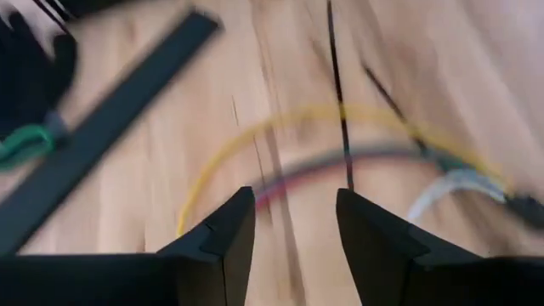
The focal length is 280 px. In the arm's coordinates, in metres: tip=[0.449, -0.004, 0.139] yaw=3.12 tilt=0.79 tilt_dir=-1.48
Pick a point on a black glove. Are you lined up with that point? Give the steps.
Black glove: at (36, 76)
Where the gripper would land if lowered vertically: (305, 245)
Error right in the picture: about -0.293 m
Error up in the picture: about 0.183 m
Picture right, in the arm's axes = (cos(yaw), sin(yaw)) = (cos(3.12), sin(3.12)) = (-1.000, 0.022)
Picture up, in the arm's axes = (-sin(yaw), cos(yaw)) = (-0.022, -1.000)
Move = error right * picture right + error up * picture up = -0.293 * (-1.000, 0.022) + 0.183 * (-0.022, -1.000) = (0.289, -0.189) m
New position = tip + move = (0.449, -0.004) + (0.289, -0.189) = (0.738, -0.193) m
Distance to move = sqrt(0.289^2 + (-0.189)^2) = 0.345 m
Lined up (within 0.02 m)? 0.345 >= 0.02, so no
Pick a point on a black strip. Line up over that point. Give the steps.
Black strip: at (31, 203)
Where the gripper would land if lowered vertically: (305, 245)
Error right in the picture: about -0.259 m
Error up in the picture: about 0.039 m
Picture right, in the arm's axes = (cos(yaw), sin(yaw)) = (cos(3.12), sin(3.12)) = (-1.000, 0.022)
Picture up, in the arm's axes = (-sin(yaw), cos(yaw)) = (-0.022, -1.000)
Move = error right * picture right + error up * picture up = -0.259 * (-1.000, 0.022) + 0.039 * (-0.022, -1.000) = (0.258, -0.045) m
New position = tip + move = (0.449, -0.004) + (0.258, -0.045) = (0.707, -0.049) m
Distance to move = sqrt(0.258^2 + (-0.045)^2) = 0.262 m
Lined up before moving (within 0.02 m)? 0.262 >= 0.02, so no
